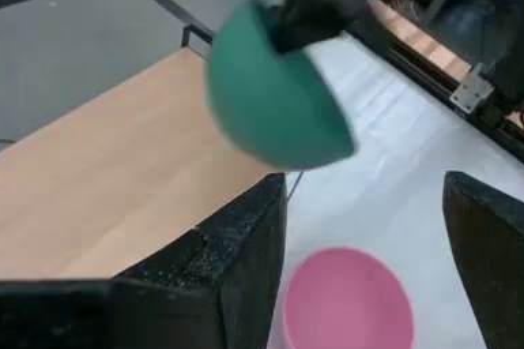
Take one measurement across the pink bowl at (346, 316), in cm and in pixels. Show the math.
Physical size ≈ 14.1 cm
Opposite edges: (285, 302), (407, 302)
Size in the image = 407 - 285 = 122 px
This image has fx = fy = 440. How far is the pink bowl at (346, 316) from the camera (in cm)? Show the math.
Distance = focal length × physical size / size in the image = 440 × 14.1 / 122 = 50.9 cm
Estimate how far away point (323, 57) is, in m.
0.87
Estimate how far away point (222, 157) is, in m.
0.44
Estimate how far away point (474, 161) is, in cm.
80.8
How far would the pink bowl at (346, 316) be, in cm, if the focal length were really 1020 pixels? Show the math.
Distance = focal length × physical size / size in the image = 1020 × 14.1 / 122 = 117.9 cm
